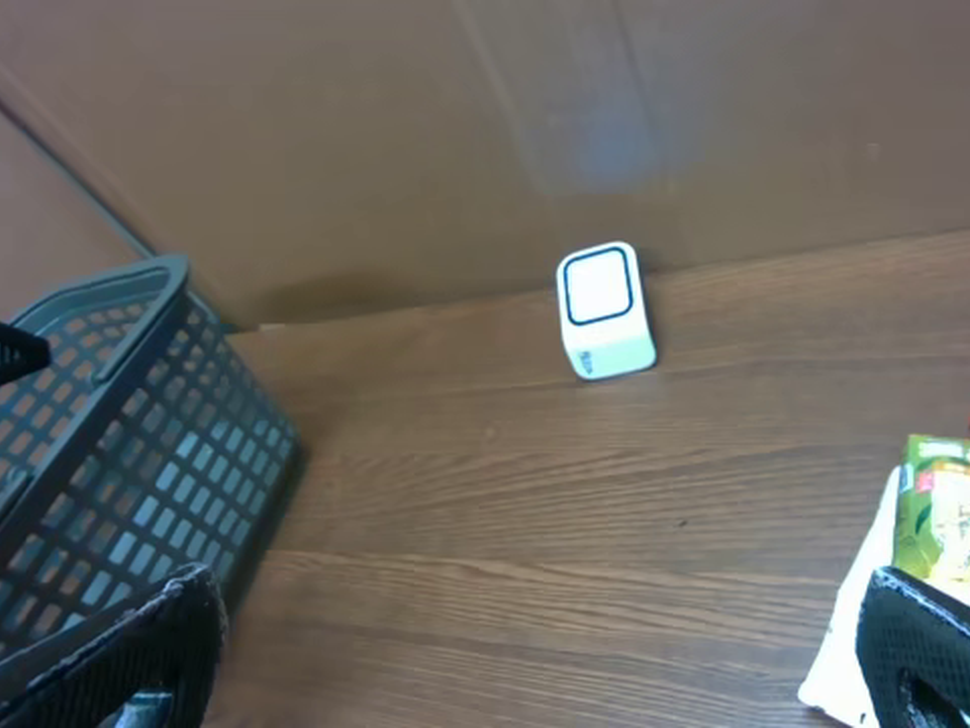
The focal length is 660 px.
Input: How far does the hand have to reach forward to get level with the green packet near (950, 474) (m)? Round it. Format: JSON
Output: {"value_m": 0.28}
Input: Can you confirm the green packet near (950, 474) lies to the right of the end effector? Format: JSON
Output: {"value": true}
